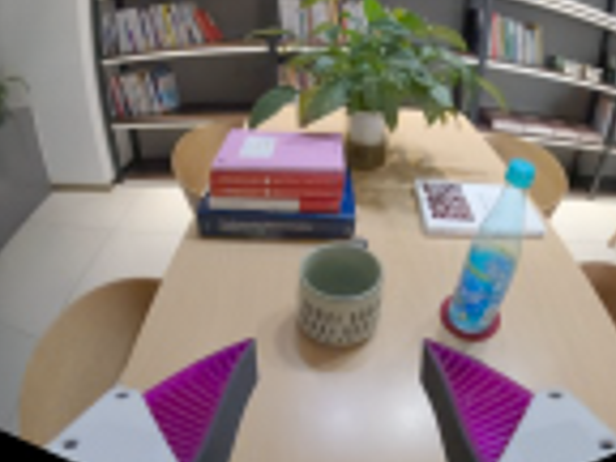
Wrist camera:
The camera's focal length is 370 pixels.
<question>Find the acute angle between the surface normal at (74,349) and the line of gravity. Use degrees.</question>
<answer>63</answer>
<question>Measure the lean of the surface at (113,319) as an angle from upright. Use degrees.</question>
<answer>22</answer>
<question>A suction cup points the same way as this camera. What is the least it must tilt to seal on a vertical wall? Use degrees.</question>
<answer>37</answer>
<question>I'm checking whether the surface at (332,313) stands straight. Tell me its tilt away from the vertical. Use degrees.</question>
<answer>3</answer>
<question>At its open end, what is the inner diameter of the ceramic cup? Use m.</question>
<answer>0.089</answer>
